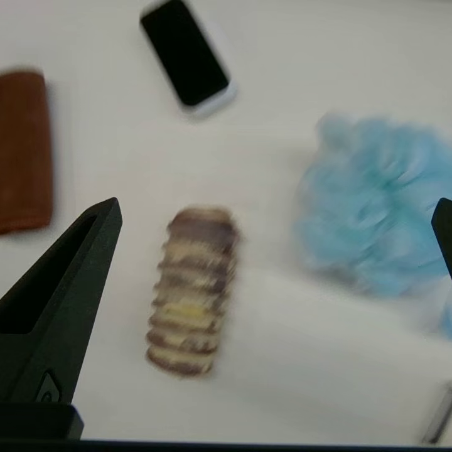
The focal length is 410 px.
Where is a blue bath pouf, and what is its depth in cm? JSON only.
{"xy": [387, 204], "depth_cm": 29.3}
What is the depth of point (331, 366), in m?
0.371
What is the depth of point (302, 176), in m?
0.417
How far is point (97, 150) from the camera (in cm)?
47.7
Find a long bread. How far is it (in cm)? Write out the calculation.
Position in the image: (194, 290)
Opposite edges: (175, 373), (209, 207)
Apparent size = sqrt((209 - 175)**2 + (373 - 207)**2) = 169 px
Actual size ~ 15.3 cm
Depth = focal length * actual size / apparent size = 410 * 15.3 / 169 = 37.1 cm
